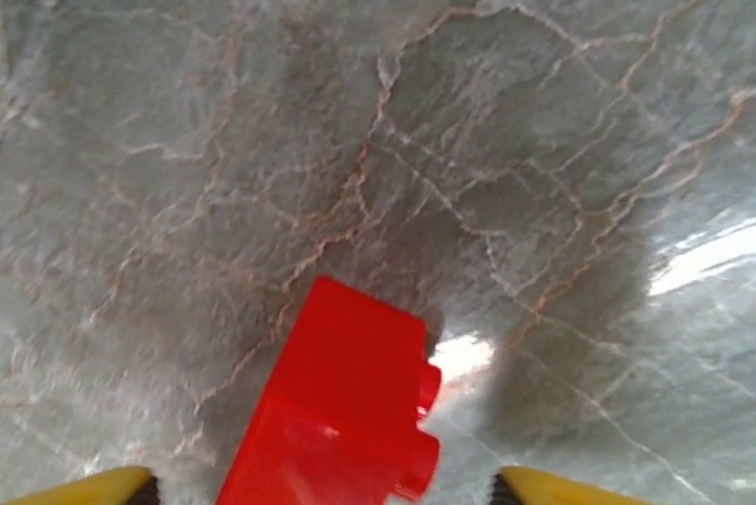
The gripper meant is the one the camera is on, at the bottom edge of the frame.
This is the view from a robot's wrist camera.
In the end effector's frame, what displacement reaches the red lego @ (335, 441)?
To get to the red lego @ (335, 441): 1 millimeter to the right, 26 millimeters up and 17 millimeters back.
